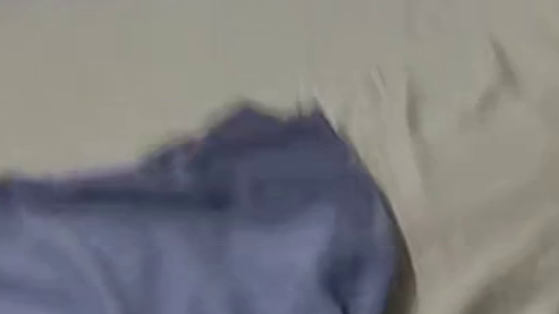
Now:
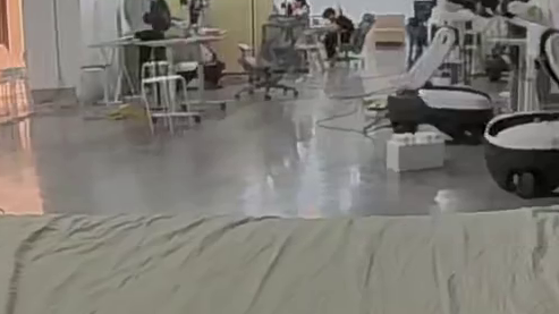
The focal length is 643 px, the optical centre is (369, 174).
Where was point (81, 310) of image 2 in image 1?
out of view
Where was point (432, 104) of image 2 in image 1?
out of view
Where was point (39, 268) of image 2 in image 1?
out of view
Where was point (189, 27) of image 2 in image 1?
out of view
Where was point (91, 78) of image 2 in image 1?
out of view
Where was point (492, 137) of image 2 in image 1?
out of view
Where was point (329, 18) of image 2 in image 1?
out of view
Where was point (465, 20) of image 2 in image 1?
out of view
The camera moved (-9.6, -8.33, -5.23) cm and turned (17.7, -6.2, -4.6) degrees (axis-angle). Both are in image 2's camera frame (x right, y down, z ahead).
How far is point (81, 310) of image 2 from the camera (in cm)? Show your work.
In image 1: out of view, so can't triangulate
Depth ≈ 83.0 cm
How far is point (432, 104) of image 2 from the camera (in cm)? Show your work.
In image 1: out of view, so can't triangulate
Depth ≈ 417.7 cm
